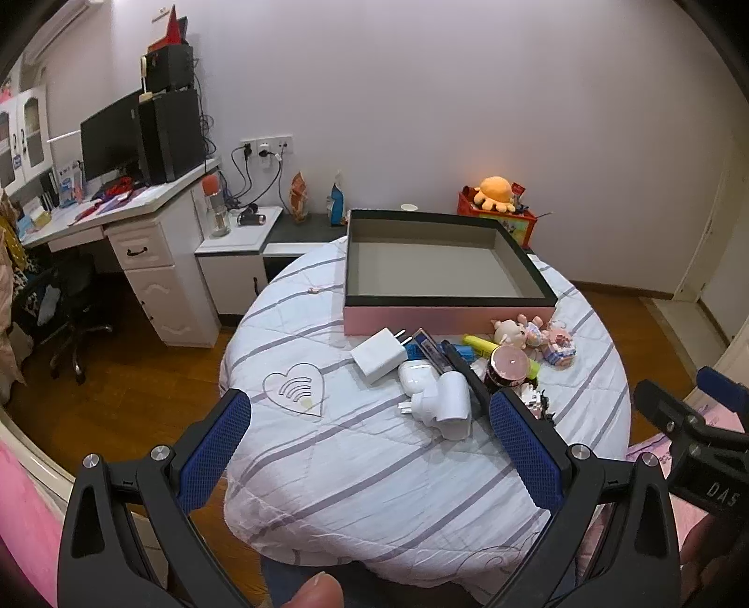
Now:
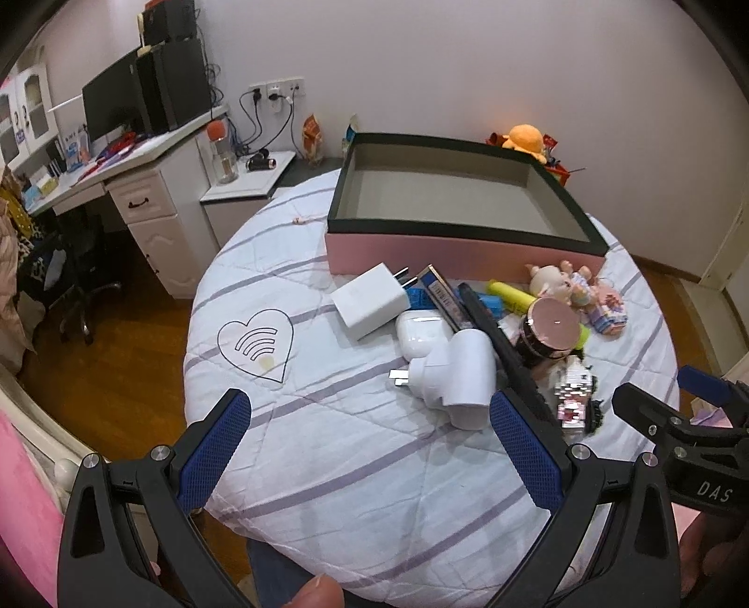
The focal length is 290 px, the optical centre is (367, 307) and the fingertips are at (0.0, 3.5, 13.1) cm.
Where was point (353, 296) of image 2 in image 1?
[367, 353]
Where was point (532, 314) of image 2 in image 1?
[494, 357]
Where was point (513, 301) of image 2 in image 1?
[481, 348]
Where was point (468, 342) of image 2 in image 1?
[450, 380]
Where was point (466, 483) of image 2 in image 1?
[457, 475]
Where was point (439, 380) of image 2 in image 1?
[432, 406]
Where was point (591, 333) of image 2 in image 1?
[543, 366]
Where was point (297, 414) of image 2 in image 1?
[334, 438]
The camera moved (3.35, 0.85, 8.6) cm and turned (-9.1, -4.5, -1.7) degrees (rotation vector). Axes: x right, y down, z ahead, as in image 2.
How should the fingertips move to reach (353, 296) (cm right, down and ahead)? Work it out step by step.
Same point in image 1: (367, 353)
Lens distortion: small
Without the rotation = (367, 353) rotated by (9.1, 4.5, 1.7) degrees = (389, 307)
Disparity in x = 389 - 353 = 36 px
Pixels from centre = 389 - 367 = 22 px
Depth = (focal length * move right - pixels from centre * move ahead) / disparity = (290 * 3.35 - 22 * 8.6) / 36 = (971.5 - 189.2) / 36 = 782.3 / 36 = 21.7 cm
Right of the camera = (x - centre x) * depth / focal length = (353 - 367) * 21.7 / 290 = -1.0 cm
Down from the camera = (y - centre y) * depth / focal length = (296 - 307) * 21.7 / 290 = -0.8 cm
From the fingertips = (right, down, depth) - fingertips = (-1.0, -0.8, 21.7) - (0.0, 3.5, 13.1) = (-1.0, -4.3, 8.6) cm
Between the fingers? no
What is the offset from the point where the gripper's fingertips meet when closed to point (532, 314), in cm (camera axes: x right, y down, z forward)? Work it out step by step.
Same point in image 1: (494, 357)
Lens distortion: too large to triangulate
Depth by eye ~ 17.5 cm
Right of the camera ~ 11.3 cm
Down from the camera ~ 0.5 cm
From the fingertips = (right, down, depth) - fingertips = (11.3, 0.5, 17.5) - (0.0, 3.5, 13.1) = (11.3, -3.0, 4.4) cm
Between the fingers? no
